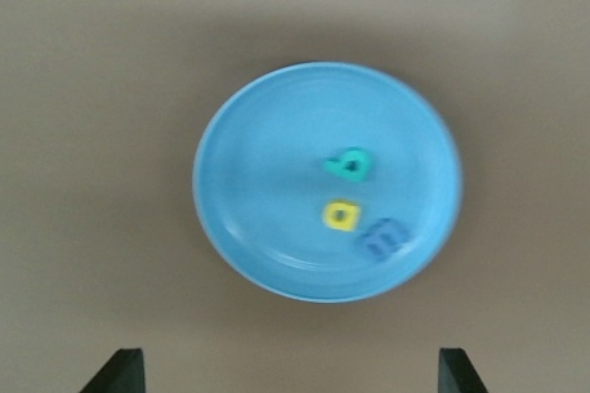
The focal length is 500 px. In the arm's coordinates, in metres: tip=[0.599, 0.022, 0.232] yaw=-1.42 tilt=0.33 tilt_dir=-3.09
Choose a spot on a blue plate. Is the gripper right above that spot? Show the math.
Blue plate: at (254, 178)
Going straight down, the gripper lands at: (319, 128)
Error right in the picture ≈ -0.052 m
Error up in the picture ≈ -0.040 m
Picture right, in the arm's axes = (cos(yaw), sin(yaw)) = (cos(-1.42), sin(-1.42)) = (0.150, -0.989)
Picture up, in the arm's axes = (-sin(yaw), cos(yaw)) = (0.989, 0.150)
Move = error right · picture right + error up · picture up = -0.052 · (0.150, -0.989) + (-0.040) · (0.989, 0.150) = (-0.047, 0.045) m
Target = tip + move = (0.599, 0.022) + (-0.047, 0.045) = (0.552, 0.067) m
Length of the move = √((-0.047)² + 0.045²) = 0.065 m
Lined up (within 0.02 m)? 0.065 ≥ 0.02, so no
